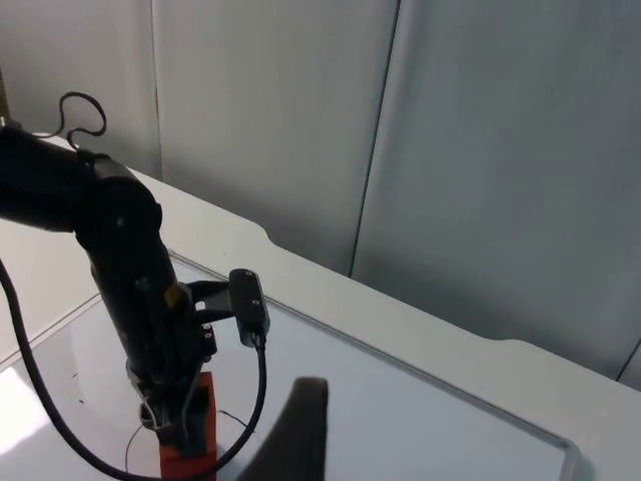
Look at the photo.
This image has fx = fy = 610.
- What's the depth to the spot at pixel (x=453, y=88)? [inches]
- 28.5 inches
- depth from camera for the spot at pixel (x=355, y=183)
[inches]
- 34.3 inches
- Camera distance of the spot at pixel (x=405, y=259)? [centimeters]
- 89.2 centimeters
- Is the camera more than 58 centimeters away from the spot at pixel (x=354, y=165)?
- yes
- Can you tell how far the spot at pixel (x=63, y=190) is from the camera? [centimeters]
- 37.9 centimeters
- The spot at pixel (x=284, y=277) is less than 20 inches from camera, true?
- no
